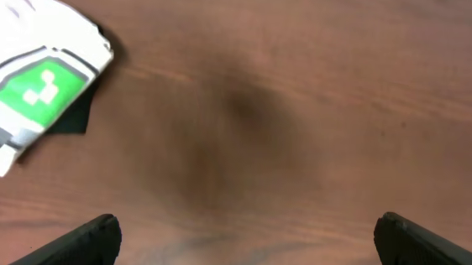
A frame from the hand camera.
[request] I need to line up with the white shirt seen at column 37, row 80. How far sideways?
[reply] Left by 20.3 cm
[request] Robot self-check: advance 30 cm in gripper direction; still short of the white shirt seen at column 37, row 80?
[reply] No
